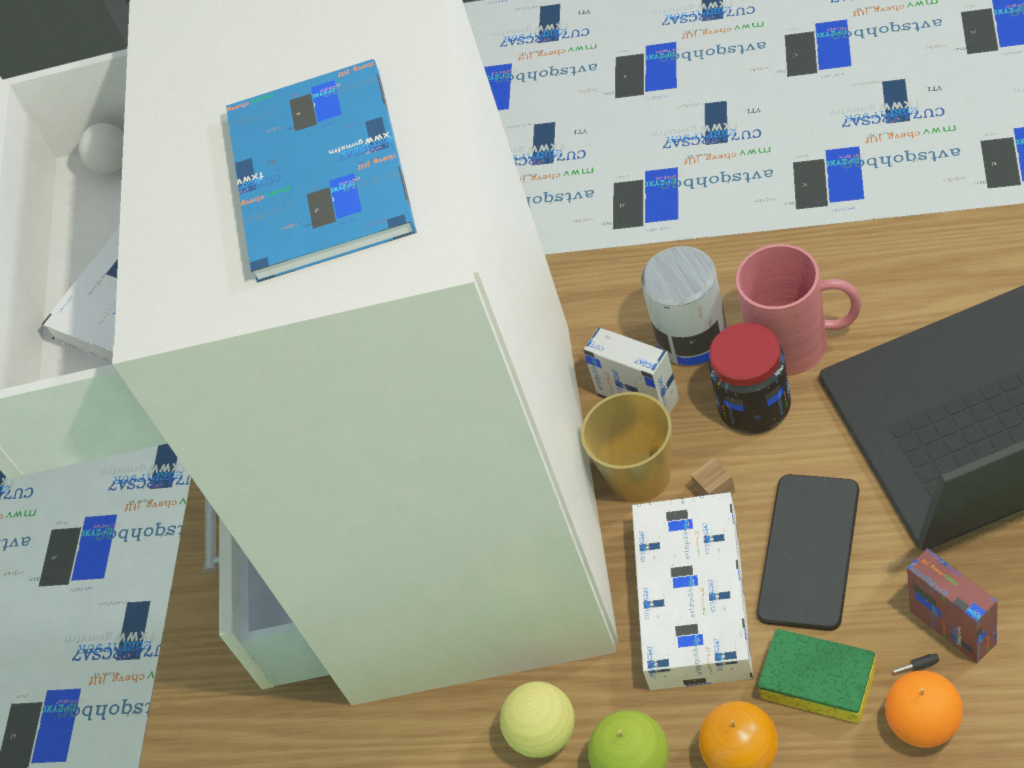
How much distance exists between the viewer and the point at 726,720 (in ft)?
4.764

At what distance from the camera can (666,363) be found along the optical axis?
1.670m

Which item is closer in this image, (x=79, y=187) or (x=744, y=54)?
(x=79, y=187)

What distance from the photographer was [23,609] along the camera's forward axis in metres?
2.534

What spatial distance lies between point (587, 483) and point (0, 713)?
1.200m

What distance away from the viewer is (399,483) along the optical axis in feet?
4.332

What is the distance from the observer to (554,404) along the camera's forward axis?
147.4cm

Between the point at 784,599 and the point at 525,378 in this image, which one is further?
the point at 784,599

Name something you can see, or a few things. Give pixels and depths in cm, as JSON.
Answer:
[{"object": "plug", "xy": [919, 663], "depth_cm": 149.8}]

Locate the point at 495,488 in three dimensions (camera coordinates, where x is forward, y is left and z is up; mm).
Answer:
(1340, 13, -82)

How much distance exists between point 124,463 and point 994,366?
1.469m

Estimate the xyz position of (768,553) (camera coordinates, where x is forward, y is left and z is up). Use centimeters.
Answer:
(159.5, -24.0, -15.8)

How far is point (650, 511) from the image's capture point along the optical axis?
1.611m

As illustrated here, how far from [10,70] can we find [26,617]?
79.9 centimetres

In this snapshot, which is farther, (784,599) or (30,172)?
(784,599)

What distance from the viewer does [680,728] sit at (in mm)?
1523

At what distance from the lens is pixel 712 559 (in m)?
1.567

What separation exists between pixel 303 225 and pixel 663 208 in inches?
62.13
